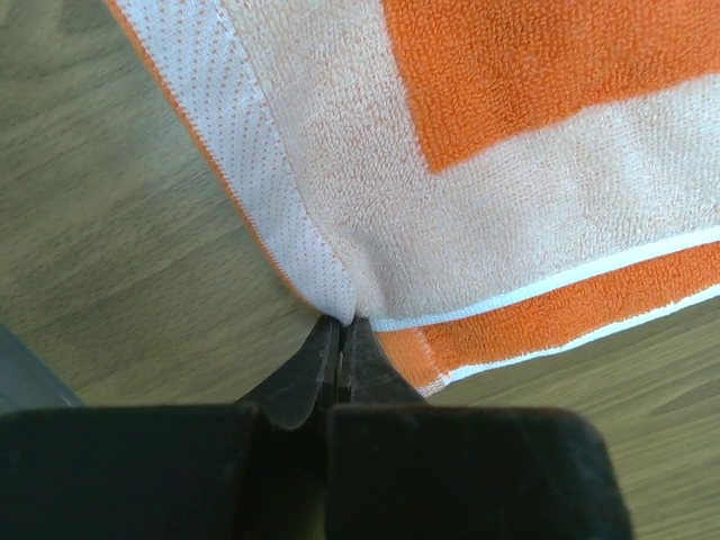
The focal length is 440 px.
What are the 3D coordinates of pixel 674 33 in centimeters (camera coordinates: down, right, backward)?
(-5.8, 7.4, -10.3)

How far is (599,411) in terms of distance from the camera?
17.8 cm

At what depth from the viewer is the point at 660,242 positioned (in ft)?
0.423

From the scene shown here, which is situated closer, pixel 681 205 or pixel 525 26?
pixel 525 26

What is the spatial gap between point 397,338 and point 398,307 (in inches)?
0.62

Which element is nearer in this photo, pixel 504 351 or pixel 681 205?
pixel 681 205

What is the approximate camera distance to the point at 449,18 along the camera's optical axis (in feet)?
0.331

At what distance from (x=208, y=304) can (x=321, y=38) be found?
90 millimetres

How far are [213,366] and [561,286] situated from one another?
0.402ft

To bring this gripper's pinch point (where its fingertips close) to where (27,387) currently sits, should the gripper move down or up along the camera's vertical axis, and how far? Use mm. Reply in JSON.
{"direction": "down", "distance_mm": 25}

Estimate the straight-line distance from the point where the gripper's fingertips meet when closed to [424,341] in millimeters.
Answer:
28

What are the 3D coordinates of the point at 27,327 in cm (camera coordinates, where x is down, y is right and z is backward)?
(1.8, -11.5, -14.9)

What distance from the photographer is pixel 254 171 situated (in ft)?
0.389

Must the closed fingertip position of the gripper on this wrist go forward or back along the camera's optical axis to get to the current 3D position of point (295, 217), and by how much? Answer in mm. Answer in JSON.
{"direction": "back", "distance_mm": 24}

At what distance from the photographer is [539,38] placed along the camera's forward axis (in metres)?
0.103

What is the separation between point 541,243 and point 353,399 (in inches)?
3.09

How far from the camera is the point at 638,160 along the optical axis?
118 mm

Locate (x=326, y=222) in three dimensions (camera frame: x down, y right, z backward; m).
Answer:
(-0.015, -0.010, -0.126)

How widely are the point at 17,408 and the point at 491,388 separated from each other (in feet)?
0.596

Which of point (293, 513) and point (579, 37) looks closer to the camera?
point (293, 513)

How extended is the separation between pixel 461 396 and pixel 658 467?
0.106 m

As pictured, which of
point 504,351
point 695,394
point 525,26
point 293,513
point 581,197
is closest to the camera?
point 293,513

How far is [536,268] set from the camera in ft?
0.431

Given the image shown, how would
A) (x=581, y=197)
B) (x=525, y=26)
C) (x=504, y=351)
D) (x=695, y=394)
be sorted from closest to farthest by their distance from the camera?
(x=525, y=26), (x=581, y=197), (x=504, y=351), (x=695, y=394)

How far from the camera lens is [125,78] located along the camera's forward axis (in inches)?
4.48

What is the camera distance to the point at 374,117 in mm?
111

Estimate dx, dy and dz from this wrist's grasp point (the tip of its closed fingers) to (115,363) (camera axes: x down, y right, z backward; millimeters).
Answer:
(15, -84, -8)
